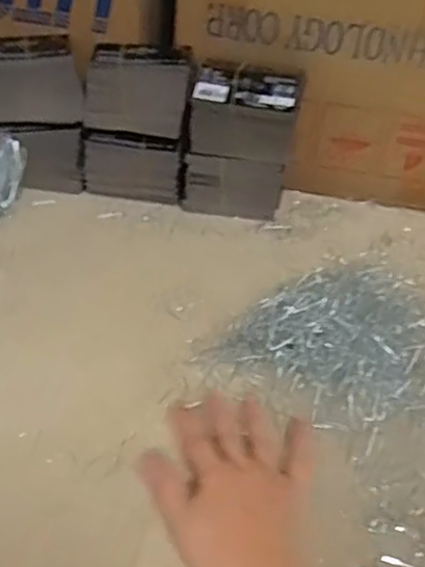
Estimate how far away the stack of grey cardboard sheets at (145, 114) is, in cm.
70.0
